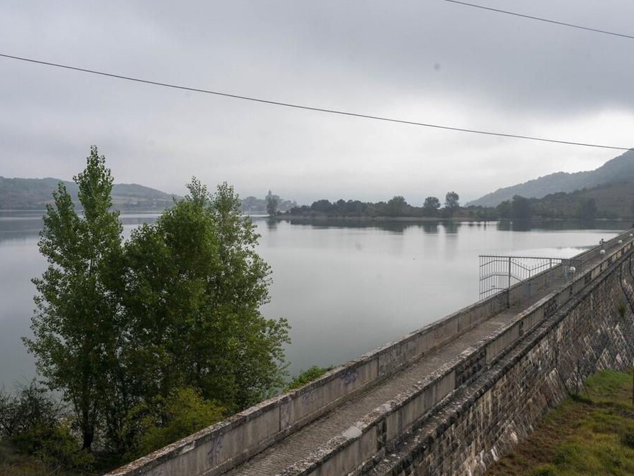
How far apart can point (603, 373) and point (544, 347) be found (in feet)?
17.7

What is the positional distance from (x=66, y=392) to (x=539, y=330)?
13.0 metres

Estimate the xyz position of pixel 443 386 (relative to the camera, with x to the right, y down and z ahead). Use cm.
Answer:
(200, 236, 786)

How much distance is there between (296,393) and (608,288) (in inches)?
730

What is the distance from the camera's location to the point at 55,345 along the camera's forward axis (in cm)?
1414

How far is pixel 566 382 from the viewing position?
13.2 m

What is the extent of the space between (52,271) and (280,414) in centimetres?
1010

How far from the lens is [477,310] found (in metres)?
14.7

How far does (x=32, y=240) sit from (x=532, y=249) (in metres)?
74.5

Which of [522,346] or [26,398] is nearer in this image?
[522,346]

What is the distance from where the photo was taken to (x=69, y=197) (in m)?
14.9

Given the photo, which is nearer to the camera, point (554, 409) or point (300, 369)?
point (554, 409)

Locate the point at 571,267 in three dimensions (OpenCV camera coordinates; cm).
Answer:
(1069, 124, 2067)

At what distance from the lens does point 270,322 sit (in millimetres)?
17104

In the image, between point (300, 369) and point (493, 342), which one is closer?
point (493, 342)

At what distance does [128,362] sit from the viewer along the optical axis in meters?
13.9

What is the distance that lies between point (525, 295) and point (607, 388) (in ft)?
14.5

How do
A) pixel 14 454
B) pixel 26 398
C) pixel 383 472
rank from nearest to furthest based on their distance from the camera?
pixel 383 472 → pixel 14 454 → pixel 26 398

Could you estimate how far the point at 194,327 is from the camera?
46.1ft

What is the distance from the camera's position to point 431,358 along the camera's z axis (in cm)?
1138

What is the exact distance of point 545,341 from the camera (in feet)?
40.2

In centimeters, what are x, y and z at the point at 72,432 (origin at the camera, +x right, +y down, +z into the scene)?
(-783, 623, 1617)

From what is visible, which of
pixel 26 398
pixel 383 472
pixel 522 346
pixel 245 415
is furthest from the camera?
pixel 26 398
